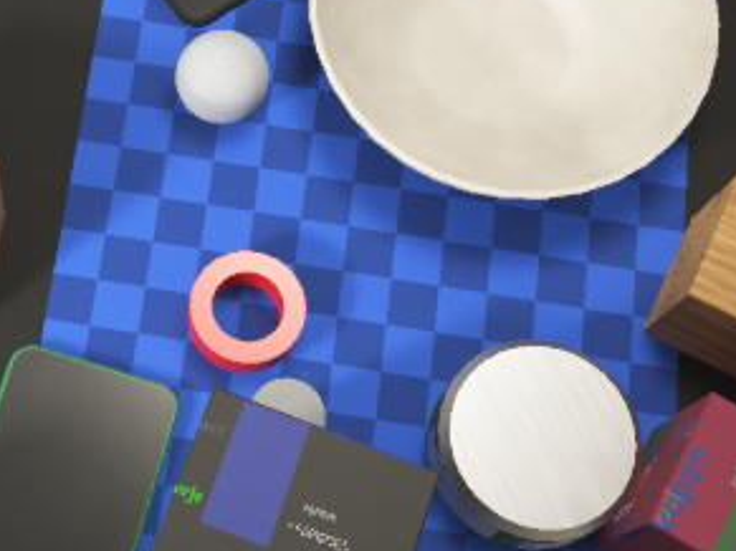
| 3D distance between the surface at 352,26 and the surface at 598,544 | 25.5 centimeters |
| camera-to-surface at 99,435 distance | 68.8 centimeters |
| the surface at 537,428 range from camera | 69.2 centimeters |
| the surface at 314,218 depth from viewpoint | 74.1 centimeters |
